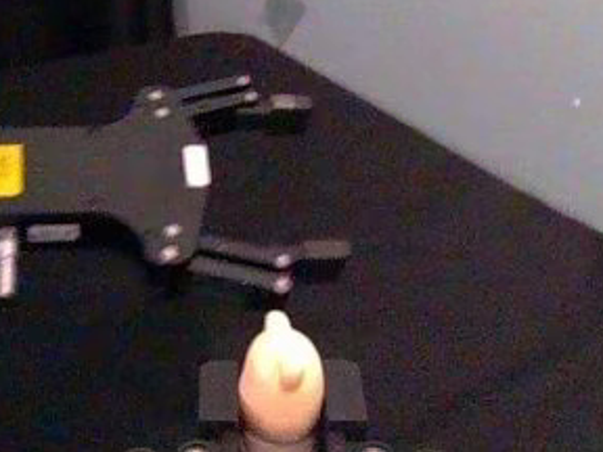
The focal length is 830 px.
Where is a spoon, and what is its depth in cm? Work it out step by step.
Position in the image: (277, 388)
Endpoints: (243, 430), (312, 431)
Size in the image = √((312 - 243)² + (431 - 430)²) = 69 px
Actual size ≈ 1.2 cm
Depth = focal length · actual size / size in the image = 830 · 1.2 / 69 = 14.4 cm
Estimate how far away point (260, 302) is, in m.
0.30
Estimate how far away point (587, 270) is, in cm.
48.0
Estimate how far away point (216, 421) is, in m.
0.14
